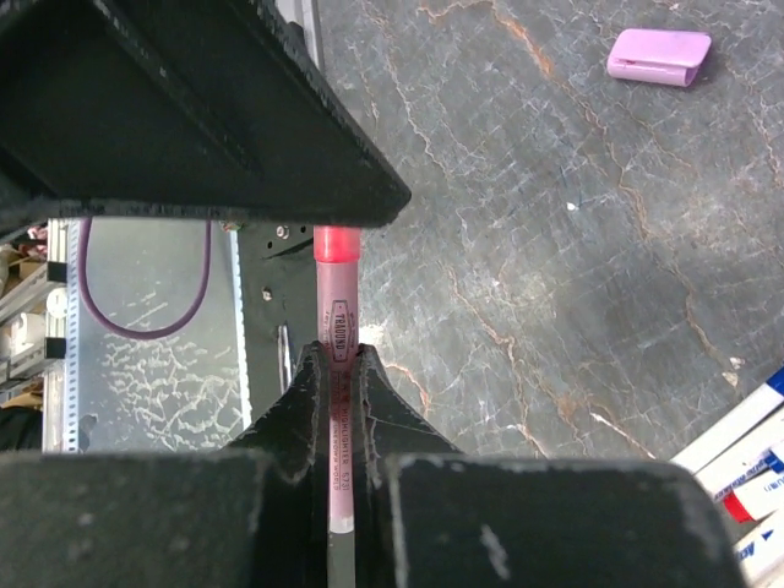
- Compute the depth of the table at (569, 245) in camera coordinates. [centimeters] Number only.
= 28.1
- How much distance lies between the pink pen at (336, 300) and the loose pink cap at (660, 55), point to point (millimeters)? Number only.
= 216
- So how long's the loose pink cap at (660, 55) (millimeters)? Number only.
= 41
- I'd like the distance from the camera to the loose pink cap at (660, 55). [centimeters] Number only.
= 24.6
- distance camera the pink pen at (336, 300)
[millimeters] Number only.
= 139
